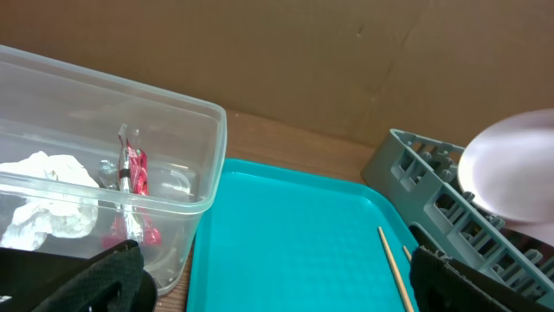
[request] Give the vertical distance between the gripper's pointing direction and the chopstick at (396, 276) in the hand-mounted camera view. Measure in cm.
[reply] 20.7 centimeters down in the tool frame.
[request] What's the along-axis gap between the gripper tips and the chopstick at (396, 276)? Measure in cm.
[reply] About 17.1 centimeters along the axis.
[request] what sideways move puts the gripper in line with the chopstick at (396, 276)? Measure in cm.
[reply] Looks like 14.5 centimeters to the right.
